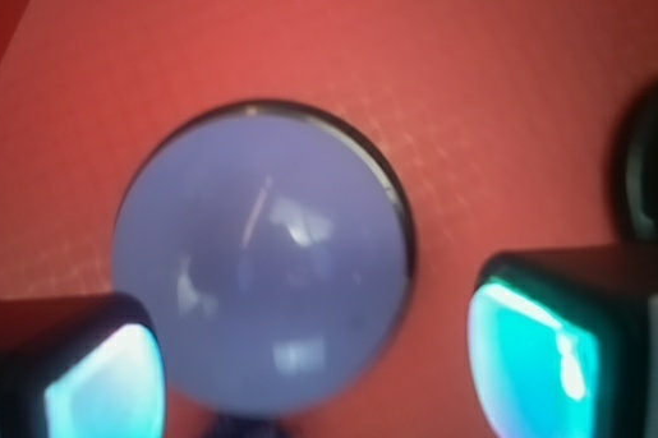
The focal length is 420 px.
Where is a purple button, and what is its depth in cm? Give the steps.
Position in the image: (267, 277)
Edge pixels: (189, 127), (345, 386)
Apparent size = √((345 - 189)² + (386 - 127)²) = 302 px
Real size ≈ 7.0 cm
Depth = focal length · real size / apparent size = 420 · 7.0 / 302 = 9.7 cm
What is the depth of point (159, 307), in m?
0.10
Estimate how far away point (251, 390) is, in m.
0.09
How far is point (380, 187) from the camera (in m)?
0.10
